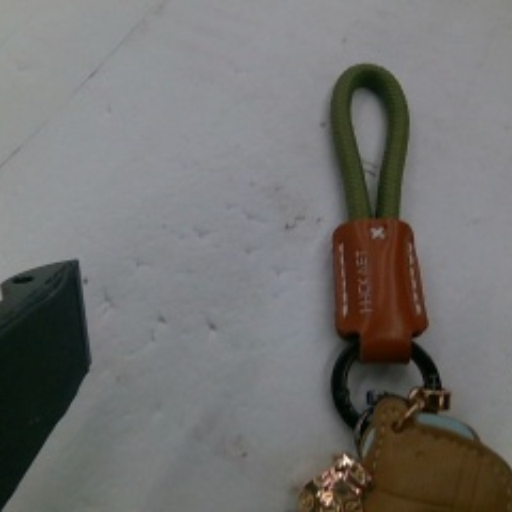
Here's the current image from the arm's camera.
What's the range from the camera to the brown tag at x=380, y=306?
12.1 cm from the camera.
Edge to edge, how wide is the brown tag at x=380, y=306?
It's about 2.3 cm across.
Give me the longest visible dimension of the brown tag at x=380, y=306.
Approximately 3.9 cm.
